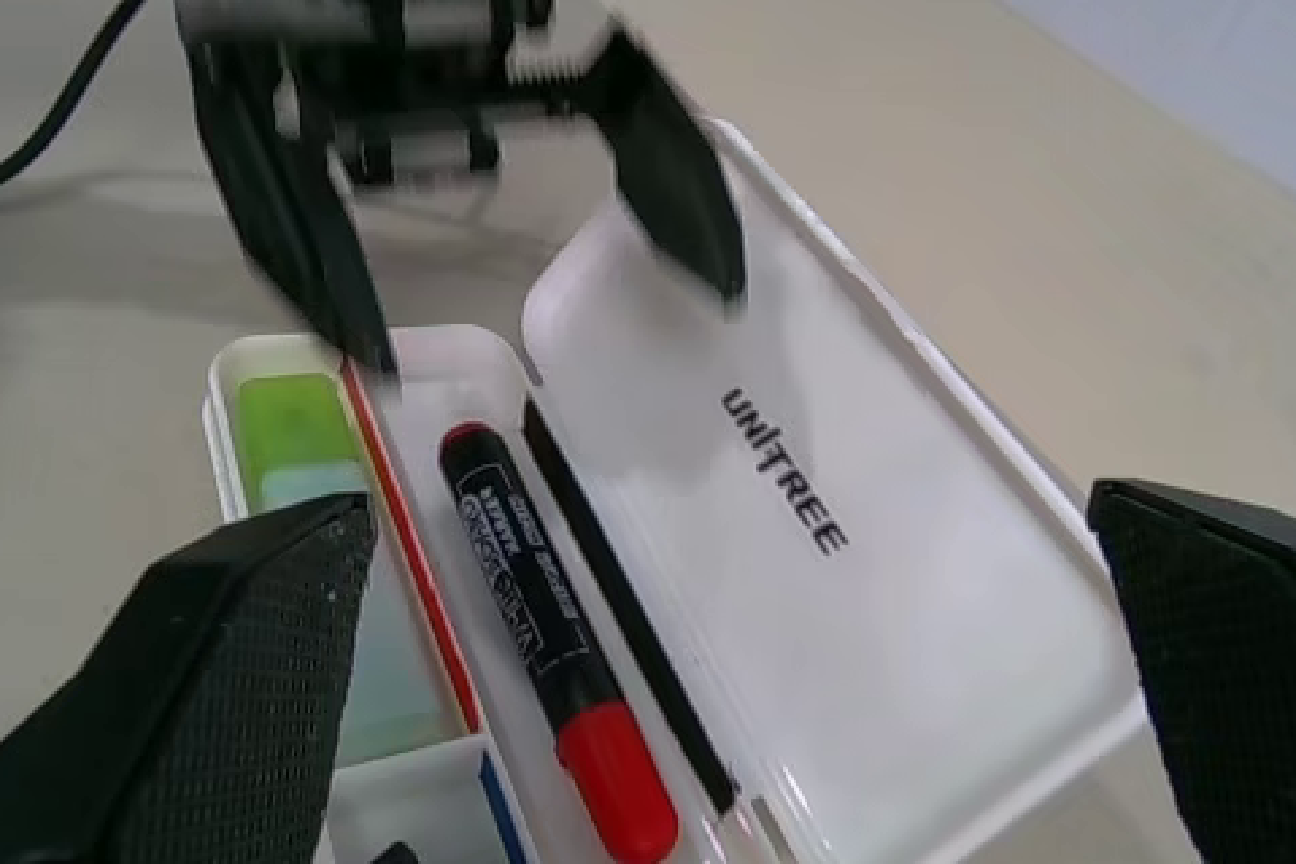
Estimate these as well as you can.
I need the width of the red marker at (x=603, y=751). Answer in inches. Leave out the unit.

0.7

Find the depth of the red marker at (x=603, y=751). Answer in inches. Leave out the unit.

9.0

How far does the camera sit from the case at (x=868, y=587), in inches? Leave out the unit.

8.8

